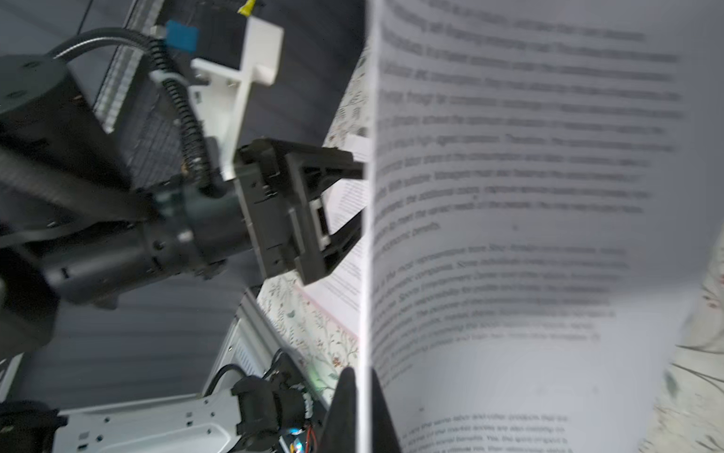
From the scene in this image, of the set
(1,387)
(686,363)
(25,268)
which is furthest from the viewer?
(1,387)

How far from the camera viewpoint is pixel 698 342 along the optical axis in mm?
285

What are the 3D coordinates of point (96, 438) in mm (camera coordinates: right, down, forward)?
(-280, 209, 346)

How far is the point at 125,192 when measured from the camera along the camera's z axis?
0.545 ft

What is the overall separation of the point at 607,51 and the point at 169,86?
20.1 cm

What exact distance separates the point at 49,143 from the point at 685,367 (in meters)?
0.47

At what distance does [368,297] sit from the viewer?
0.09 meters

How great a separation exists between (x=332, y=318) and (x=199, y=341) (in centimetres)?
39.1

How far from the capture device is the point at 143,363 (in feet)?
2.26

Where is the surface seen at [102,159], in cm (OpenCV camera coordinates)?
(-12.6, -3.1, 15.2)

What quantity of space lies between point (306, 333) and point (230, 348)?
0.28 m

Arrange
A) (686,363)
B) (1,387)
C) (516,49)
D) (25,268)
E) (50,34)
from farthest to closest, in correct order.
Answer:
(1,387) > (50,34) > (686,363) > (25,268) > (516,49)

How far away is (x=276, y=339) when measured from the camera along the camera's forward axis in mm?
667

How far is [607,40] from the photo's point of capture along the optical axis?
0.09m

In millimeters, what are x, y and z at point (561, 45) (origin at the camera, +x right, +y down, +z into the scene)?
(60, -51, 92)

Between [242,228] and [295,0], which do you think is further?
[295,0]

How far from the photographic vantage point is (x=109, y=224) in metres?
0.17

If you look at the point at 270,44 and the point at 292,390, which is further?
the point at 292,390

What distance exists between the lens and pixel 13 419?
1.021 ft

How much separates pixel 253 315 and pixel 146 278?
585 millimetres

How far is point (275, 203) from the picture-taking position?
17.3cm

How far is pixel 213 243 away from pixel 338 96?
25.00 inches

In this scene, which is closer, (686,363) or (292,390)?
(686,363)
